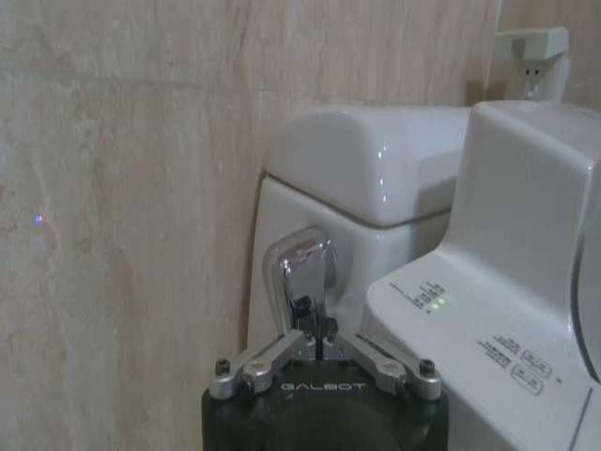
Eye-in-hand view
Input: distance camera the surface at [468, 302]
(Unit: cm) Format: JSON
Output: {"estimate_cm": 17.7}
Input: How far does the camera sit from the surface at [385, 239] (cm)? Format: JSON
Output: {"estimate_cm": 21.6}
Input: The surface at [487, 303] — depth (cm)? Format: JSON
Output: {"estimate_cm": 17.7}
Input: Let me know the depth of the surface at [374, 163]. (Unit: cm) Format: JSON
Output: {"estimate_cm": 21.4}
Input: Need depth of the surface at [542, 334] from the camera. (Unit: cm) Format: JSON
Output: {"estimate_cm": 16.4}
